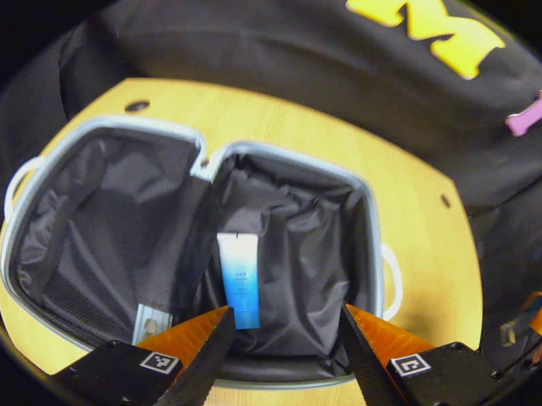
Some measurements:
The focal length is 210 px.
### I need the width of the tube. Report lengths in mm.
38 millimeters.

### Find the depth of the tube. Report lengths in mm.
216 millimeters.

